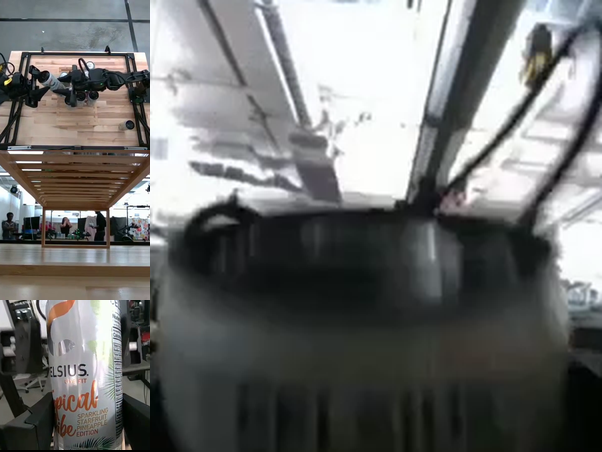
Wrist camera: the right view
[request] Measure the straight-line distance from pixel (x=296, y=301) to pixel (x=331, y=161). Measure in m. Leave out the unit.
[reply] 5.435
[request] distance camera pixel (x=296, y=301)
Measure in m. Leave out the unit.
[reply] 0.081
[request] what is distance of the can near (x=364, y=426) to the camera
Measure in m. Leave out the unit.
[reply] 0.079
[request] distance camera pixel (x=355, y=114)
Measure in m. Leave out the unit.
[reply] 4.879
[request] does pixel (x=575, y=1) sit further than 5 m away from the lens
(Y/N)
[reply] N
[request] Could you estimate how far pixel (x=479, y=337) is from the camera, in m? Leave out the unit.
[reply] 0.083
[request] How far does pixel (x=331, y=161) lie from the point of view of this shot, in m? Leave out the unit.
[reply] 5.475
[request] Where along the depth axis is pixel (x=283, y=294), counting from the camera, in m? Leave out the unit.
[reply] 0.082
